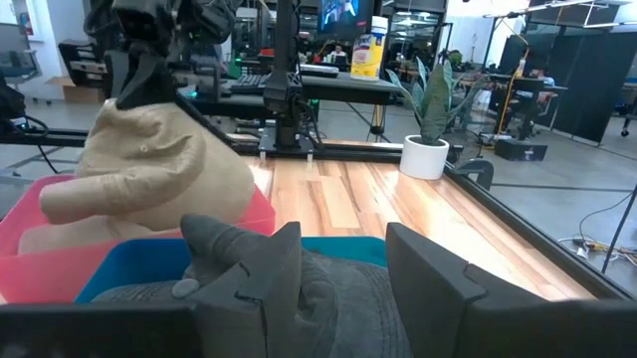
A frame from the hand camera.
<question>Please say distance from gripper finger tip until the pink bin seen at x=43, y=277. Use m.</question>
<answer>0.333</answer>
<question>From the wrist camera view, is the tan hat on the gripper's left side?</question>
<answer>yep</answer>
<question>how far do I still have to push forward to be even with the tan hat
Use m.</question>
<answer>0.205</answer>
